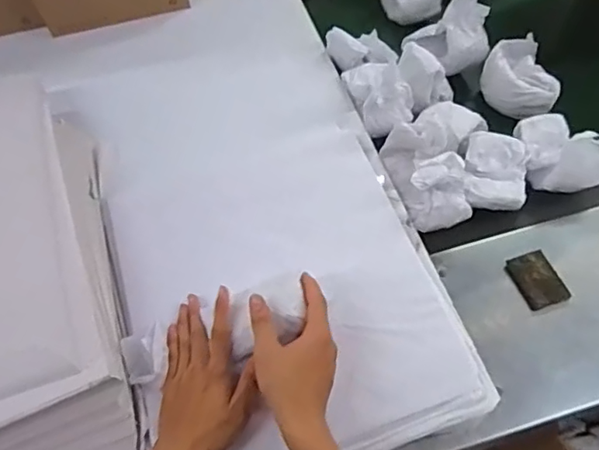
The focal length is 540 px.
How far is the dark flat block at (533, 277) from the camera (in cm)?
68.5
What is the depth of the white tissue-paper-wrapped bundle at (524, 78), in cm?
83.4
